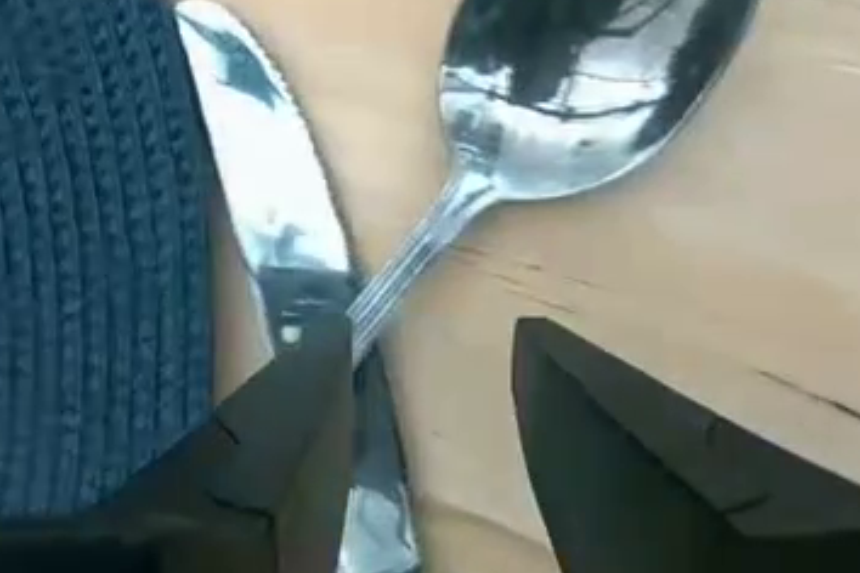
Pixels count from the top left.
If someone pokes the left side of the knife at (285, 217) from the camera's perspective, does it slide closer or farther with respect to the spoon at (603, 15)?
closer

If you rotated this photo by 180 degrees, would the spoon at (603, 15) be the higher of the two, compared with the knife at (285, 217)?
no

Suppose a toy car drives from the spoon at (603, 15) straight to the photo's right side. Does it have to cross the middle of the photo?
no

